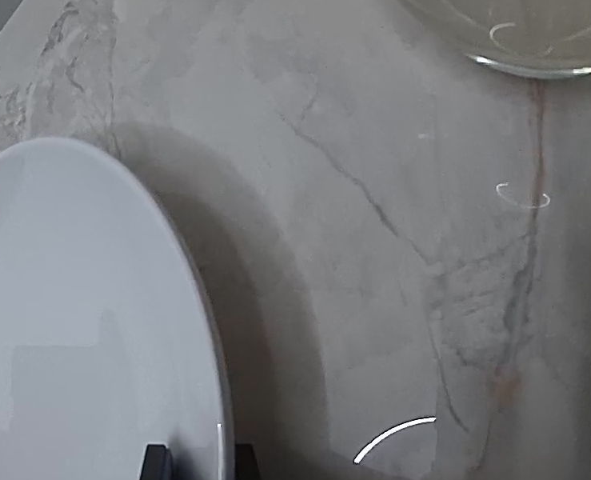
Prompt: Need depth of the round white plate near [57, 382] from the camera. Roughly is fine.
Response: 15 cm

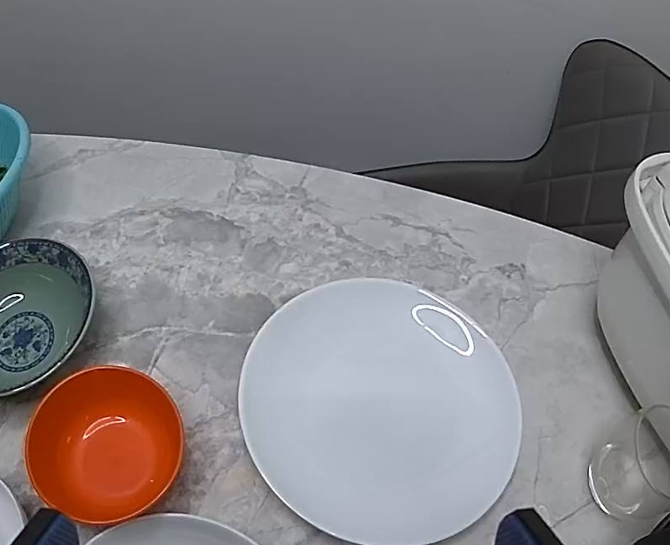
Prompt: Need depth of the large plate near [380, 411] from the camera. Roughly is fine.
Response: 38 cm

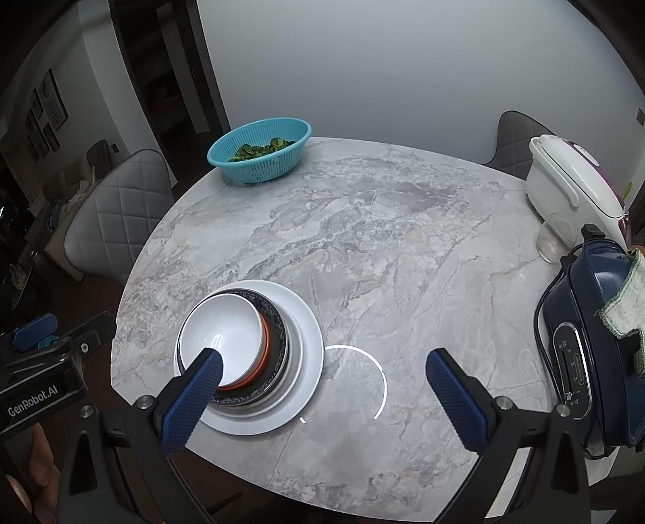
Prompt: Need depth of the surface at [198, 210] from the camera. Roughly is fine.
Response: 51 cm

